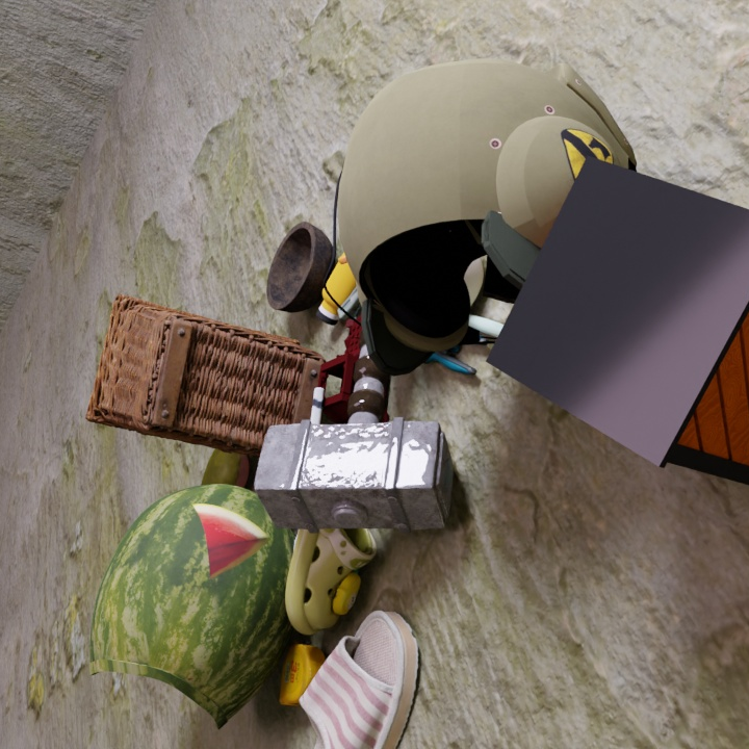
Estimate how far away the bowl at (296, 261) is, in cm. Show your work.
Edge pixels: (311, 224), (284, 311)
Actual size ≈ 12.1 cm
Apparent size = √((311 − 284)² + (311 − 224)²) = 91 px
Focal length ≈ 950 px
Distance from the camera = focal length × actual size ÷ apparent size = 950 × 12.1 ÷ 91 = 126.3 cm
